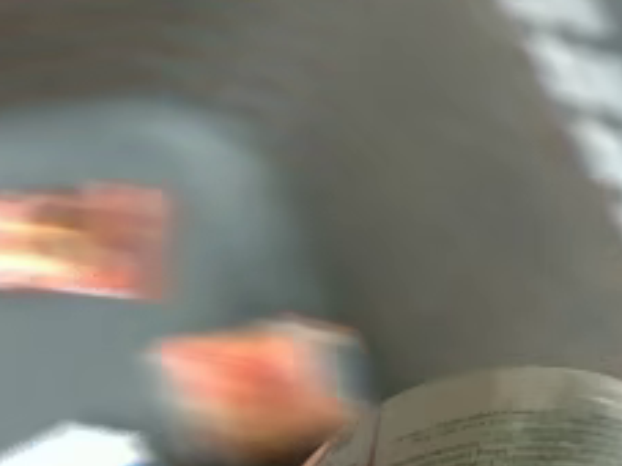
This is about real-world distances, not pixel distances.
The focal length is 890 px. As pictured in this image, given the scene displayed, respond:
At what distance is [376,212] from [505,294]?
0.082 m

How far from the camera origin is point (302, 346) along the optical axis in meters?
0.418

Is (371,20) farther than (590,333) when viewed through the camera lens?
Yes

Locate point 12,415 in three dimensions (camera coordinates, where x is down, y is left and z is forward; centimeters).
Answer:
(7.3, 11.4, 38.0)

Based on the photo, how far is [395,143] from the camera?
41.0 centimetres

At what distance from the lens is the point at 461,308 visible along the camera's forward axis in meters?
0.399

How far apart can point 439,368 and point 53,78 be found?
206 mm

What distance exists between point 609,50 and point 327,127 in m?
0.159

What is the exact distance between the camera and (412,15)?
14.96 inches

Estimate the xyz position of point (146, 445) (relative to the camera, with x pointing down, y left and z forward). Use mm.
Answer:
(90, 67, 394)

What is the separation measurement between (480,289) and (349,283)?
0.285ft

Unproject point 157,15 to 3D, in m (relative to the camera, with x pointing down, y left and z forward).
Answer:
(-0.087, 0.059, 0.395)

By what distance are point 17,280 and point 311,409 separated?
0.128 m

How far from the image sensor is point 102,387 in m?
0.399

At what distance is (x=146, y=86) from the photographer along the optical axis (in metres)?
0.443

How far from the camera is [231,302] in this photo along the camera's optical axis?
440 millimetres

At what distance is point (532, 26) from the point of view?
0.340 metres

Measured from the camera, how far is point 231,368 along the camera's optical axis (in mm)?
404

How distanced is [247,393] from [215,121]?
0.468ft
